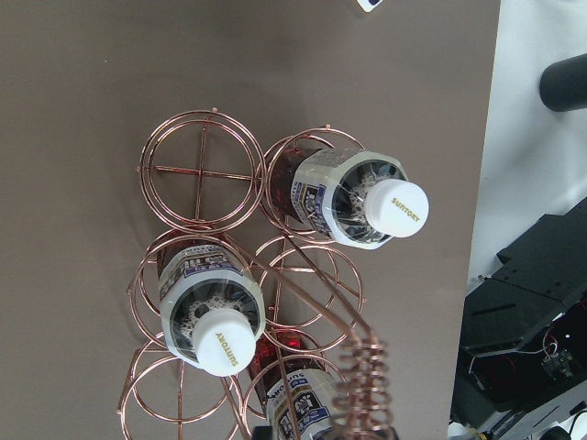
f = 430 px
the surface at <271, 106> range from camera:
0.42 metres
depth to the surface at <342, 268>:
0.45 metres
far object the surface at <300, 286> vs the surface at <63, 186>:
the surface at <300, 286>
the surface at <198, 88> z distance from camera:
0.40 metres
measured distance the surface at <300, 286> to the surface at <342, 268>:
0.05 metres
